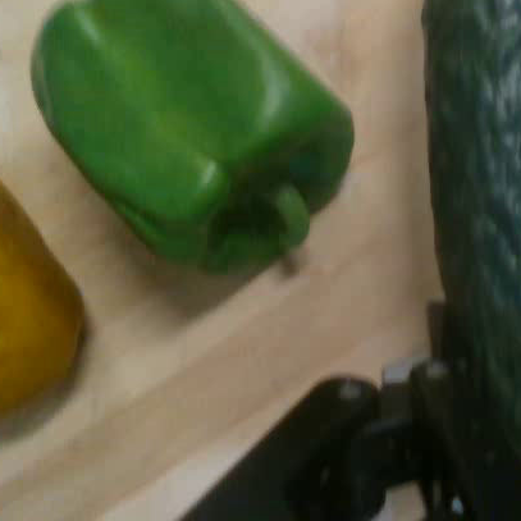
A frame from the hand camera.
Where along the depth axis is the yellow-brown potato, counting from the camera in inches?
8.1
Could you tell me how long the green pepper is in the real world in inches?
3.5
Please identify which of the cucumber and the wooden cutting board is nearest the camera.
cucumber
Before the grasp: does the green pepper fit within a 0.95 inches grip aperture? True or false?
False
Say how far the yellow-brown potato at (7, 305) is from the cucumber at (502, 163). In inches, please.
5.3
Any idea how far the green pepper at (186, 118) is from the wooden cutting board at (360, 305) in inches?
3.3
